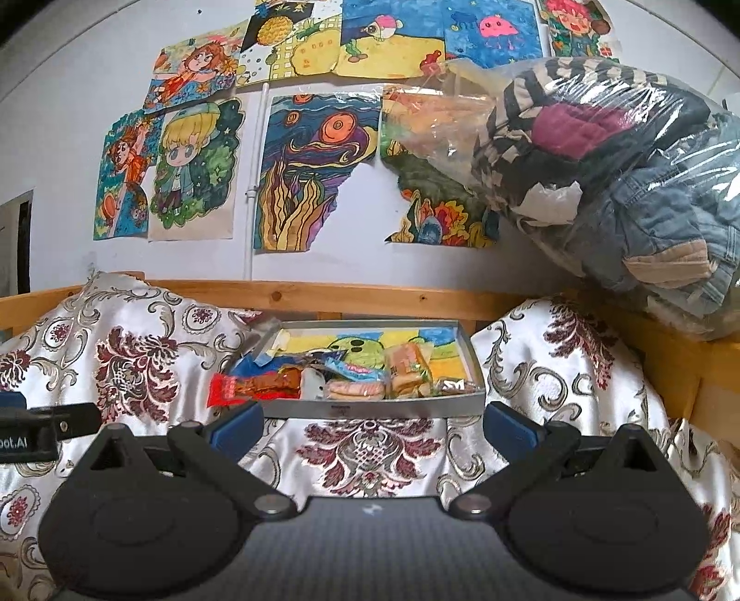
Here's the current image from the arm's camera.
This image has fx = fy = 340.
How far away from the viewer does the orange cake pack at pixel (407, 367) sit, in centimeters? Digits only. 43.2
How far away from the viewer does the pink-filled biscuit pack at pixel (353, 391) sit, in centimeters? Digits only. 41.6
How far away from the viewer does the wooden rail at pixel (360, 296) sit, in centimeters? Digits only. 64.4
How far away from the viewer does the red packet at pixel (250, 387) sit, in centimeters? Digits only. 42.8
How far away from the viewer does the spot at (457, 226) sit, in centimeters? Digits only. 67.9
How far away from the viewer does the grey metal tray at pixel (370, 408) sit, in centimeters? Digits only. 41.2
